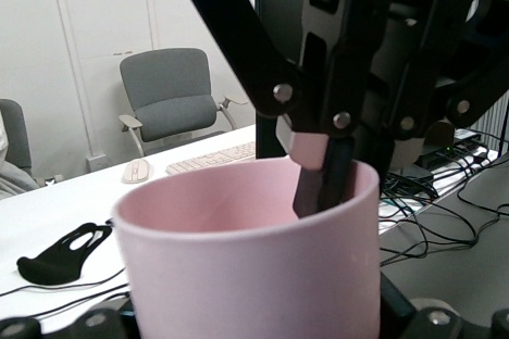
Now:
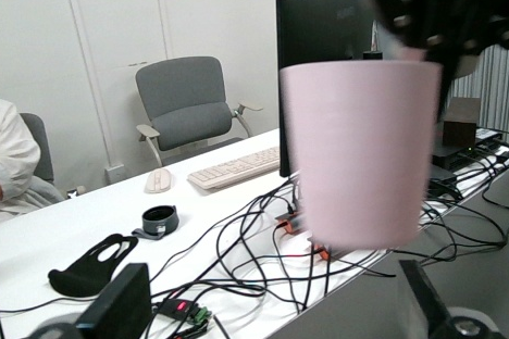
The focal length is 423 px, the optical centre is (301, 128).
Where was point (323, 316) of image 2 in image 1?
hidden
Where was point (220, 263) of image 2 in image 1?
hidden
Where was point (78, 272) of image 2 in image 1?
[49, 260]
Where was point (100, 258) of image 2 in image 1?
[72, 246]
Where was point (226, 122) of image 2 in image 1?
[211, 115]
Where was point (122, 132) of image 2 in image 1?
[105, 121]
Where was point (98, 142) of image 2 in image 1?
[80, 131]
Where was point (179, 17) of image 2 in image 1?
[167, 8]
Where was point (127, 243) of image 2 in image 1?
[101, 233]
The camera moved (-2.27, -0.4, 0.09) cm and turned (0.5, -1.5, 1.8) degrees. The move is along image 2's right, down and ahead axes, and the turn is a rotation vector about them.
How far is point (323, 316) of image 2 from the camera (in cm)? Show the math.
In image 1: hidden, so can't triangulate
Estimated depth ≈ 64.2 cm
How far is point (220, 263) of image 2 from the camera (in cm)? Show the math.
In image 1: hidden, so can't triangulate
Estimated depth ≈ 78.4 cm
